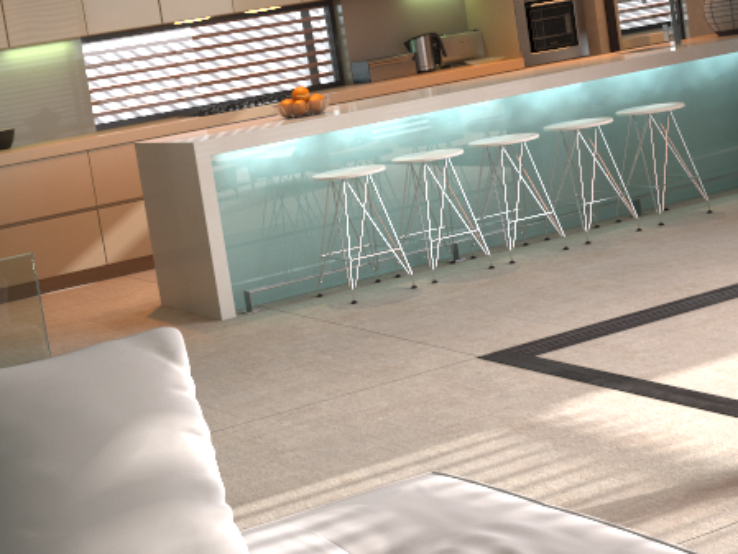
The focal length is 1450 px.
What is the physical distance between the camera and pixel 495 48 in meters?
10.8

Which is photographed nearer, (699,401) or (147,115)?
(699,401)

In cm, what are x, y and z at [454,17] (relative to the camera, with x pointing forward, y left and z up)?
(1092, -64, 195)

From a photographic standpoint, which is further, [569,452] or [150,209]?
[150,209]

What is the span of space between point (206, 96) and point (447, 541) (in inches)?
302

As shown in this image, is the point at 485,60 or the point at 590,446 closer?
the point at 590,446

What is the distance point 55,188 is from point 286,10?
96.5 inches

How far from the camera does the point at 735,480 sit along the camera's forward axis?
13.2ft

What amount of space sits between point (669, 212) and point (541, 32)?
2.56m

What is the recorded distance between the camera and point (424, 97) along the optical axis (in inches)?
304

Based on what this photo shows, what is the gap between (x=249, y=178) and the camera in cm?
741

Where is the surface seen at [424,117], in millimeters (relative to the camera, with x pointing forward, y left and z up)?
(7912, -300, 866)

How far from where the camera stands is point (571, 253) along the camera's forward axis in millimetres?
7656

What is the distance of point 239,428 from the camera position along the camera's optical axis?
5213 millimetres

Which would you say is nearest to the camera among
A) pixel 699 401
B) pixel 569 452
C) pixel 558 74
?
pixel 569 452

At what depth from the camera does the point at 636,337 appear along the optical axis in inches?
229

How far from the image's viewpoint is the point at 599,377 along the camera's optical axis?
5225mm

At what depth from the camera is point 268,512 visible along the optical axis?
14.0 feet

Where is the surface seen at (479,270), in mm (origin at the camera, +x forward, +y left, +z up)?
(7569, -560, 37)

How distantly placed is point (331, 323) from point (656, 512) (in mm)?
3074

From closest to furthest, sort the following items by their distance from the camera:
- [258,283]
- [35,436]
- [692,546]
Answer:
[35,436]
[692,546]
[258,283]

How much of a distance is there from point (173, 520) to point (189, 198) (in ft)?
15.7

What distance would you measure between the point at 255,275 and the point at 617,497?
12.2 feet
